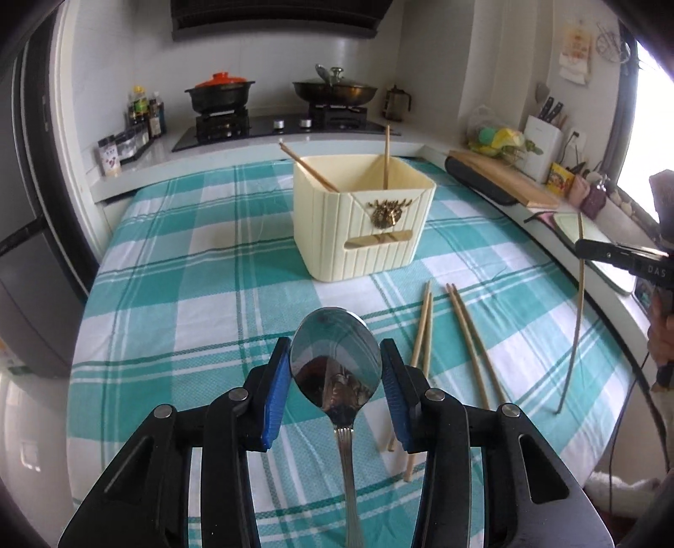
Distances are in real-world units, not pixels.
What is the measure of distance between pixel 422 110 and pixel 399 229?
102.4cm

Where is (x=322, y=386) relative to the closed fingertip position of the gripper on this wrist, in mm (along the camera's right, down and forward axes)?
(-5, 8, -32)

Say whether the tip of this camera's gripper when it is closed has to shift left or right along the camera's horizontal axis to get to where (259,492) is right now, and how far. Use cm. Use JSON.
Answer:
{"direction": "left", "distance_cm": 6.1}

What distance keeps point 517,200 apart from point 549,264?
0.173m

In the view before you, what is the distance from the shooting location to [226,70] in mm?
778

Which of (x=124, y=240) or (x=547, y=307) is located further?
(x=124, y=240)

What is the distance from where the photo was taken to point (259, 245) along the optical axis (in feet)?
1.250

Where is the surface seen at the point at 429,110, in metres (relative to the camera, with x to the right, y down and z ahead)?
(0.423, -0.750, 0.926)

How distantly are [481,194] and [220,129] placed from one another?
2.716ft

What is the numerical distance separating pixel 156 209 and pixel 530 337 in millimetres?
724

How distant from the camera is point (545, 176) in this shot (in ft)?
2.342

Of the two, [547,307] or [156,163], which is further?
[156,163]

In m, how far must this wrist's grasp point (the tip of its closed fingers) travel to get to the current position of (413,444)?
0.072

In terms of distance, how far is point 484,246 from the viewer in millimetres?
437

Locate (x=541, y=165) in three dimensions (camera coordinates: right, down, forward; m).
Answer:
(0.793, -0.434, 0.688)

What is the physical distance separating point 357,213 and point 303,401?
19.7cm

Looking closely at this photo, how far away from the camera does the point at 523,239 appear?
48.5cm

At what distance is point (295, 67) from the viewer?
882 mm

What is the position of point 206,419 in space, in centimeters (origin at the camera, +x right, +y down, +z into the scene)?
(-3.8, 4.1, 6.2)

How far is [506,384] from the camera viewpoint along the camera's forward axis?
239 millimetres

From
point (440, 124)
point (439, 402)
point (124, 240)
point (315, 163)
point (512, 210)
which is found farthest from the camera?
point (440, 124)

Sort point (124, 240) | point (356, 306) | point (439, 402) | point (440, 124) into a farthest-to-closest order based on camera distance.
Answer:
point (440, 124)
point (124, 240)
point (356, 306)
point (439, 402)

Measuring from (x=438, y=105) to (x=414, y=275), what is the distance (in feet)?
3.145

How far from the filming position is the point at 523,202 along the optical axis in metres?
0.475

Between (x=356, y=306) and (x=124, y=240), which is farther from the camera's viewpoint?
(x=124, y=240)

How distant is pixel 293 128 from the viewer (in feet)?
2.400

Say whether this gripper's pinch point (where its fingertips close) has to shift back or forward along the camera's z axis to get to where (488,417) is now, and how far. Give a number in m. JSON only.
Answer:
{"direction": "back", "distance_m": 0.065}
